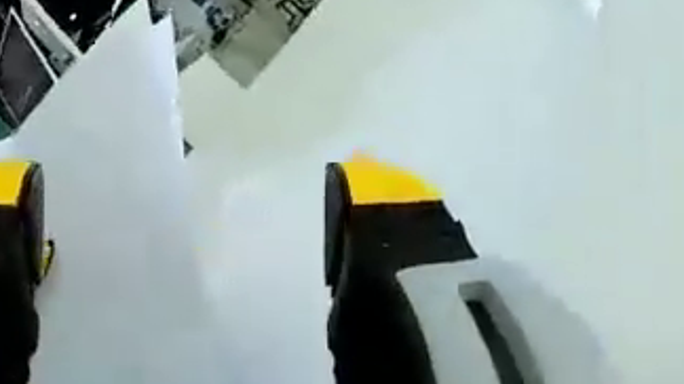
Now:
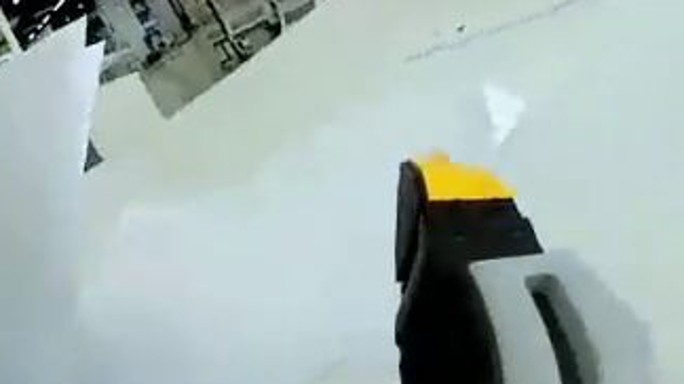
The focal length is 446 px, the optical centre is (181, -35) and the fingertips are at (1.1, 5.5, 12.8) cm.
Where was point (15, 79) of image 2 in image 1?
[85, 80]
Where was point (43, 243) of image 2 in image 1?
[146, 245]
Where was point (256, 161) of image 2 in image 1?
[347, 106]
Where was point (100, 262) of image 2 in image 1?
[217, 247]
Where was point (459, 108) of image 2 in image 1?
out of view
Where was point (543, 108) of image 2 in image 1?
out of view
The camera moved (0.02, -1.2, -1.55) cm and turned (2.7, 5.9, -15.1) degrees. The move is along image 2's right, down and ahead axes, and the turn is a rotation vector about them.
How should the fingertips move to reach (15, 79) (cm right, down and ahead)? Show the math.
Same point in image 1: (85, 80)
Lens distortion: too large to triangulate
Depth ≈ 21.7 cm
Right of the camera ≈ -8.7 cm
Down from the camera ≈ 6.0 cm
From the fingertips = (right, down, depth) - fingertips = (-8.7, 6.0, 21.7) - (1.1, 5.5, 12.8) = (-9.8, 0.5, 8.9) cm
Between the fingers? no
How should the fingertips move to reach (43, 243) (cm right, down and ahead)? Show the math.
Same point in image 1: (146, 245)
Lens distortion: too large to triangulate
Depth ≈ 14.9 cm
Right of the camera ≈ -5.6 cm
Down from the camera ≈ 11.3 cm
From the fingertips = (right, down, depth) - fingertips = (-5.6, 11.3, 14.9) - (1.1, 5.5, 12.8) = (-6.7, 5.8, 2.1) cm
Between the fingers? no
